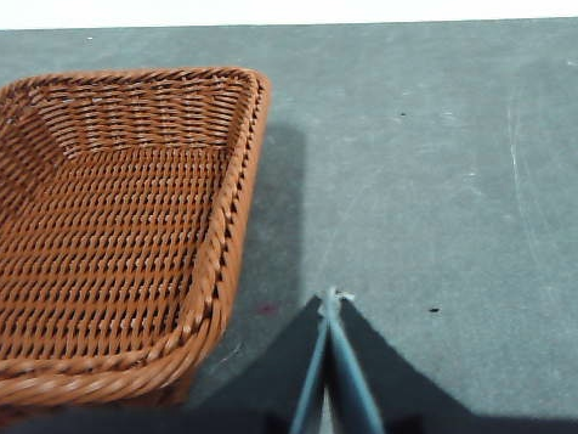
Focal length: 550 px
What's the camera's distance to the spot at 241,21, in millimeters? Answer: Approximately 688 mm.
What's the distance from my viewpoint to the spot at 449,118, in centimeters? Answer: Approximately 44.7 cm.
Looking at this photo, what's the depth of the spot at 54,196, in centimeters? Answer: Approximately 37.0 cm.
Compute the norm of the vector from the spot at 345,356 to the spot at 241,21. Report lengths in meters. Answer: Approximately 0.651 m.
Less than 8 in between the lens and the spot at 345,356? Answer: Yes.
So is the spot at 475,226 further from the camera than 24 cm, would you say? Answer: Yes.
